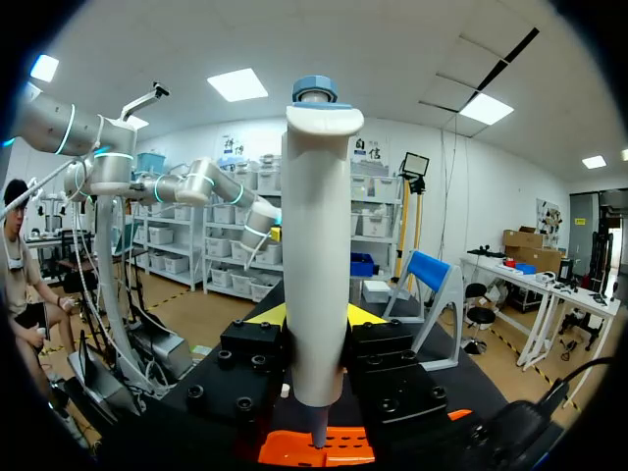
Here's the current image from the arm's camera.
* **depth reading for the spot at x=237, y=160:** 2.85 meters
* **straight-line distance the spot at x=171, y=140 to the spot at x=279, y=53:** 2.98 meters
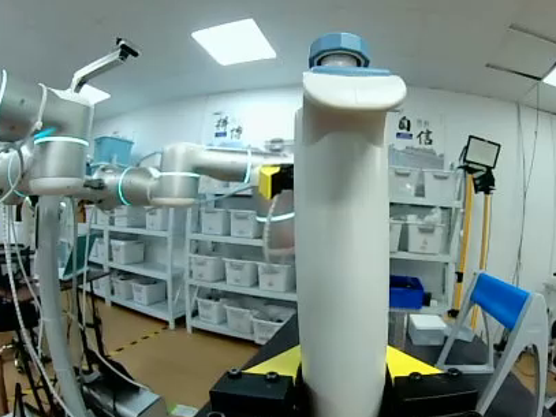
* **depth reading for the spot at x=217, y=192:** 2.61 meters
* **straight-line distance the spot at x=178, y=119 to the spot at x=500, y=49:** 3.57 meters
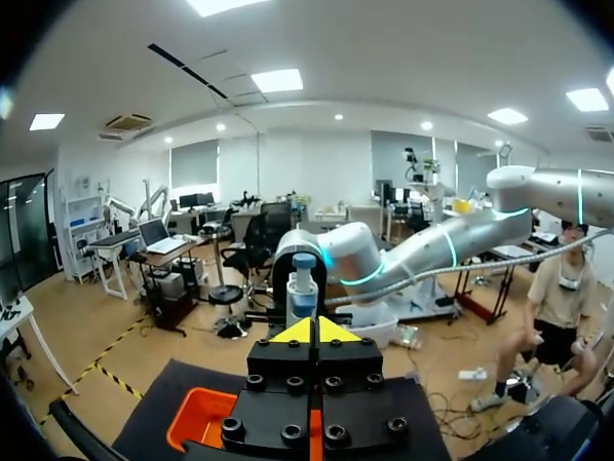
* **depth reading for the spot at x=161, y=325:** 1.64 meters
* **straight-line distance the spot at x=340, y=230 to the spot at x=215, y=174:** 5.29 meters
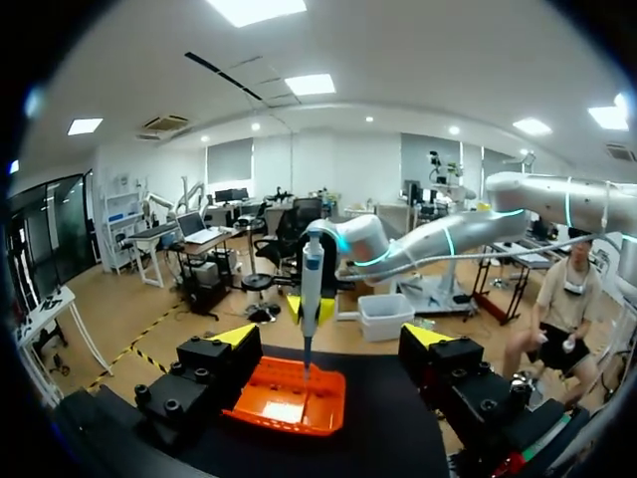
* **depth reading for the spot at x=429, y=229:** 0.46 meters
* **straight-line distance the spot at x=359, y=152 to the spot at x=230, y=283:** 3.94 meters
